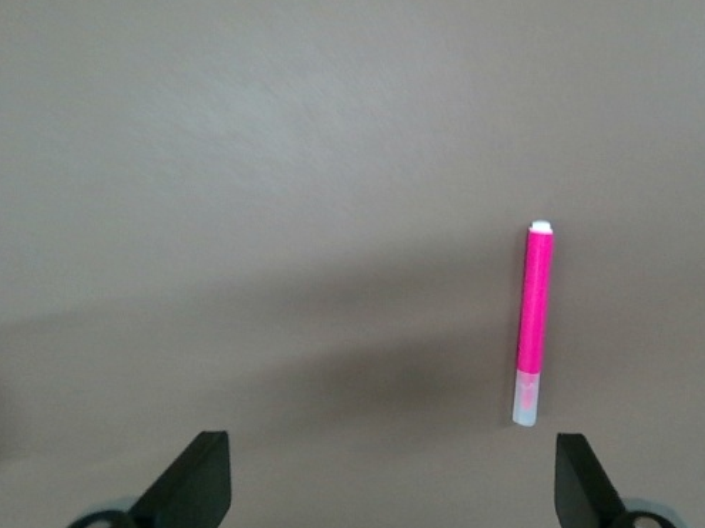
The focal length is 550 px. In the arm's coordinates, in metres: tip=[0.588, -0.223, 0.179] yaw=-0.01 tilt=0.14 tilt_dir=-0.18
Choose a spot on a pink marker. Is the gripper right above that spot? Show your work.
Pink marker: pixel (540, 248)
Spot straight below the gripper: (371, 304)
Offset right in the image ≈ 0.105 m
Offset up in the image ≈ 0.033 m
Image right, in the arm's axes = (cos(yaw), sin(yaw)) = (cos(-0.01), sin(-0.01)) = (1.000, -0.010)
Image up, in the arm's axes = (-sin(yaw), cos(yaw)) = (0.010, 1.000)
Move = offset right * image right + offset up * image up = 0.105 * (1.000, -0.010) + 0.033 * (0.010, 1.000) = (0.105, 0.032) m
New position = tip + move = (0.588, -0.223) + (0.105, 0.032) = (0.693, -0.191) m
Length of the move = sqrt(0.105^2 + 0.032^2) = 0.110 m
Lined up (within 0.02 m)? 0.110 >= 0.02, so no
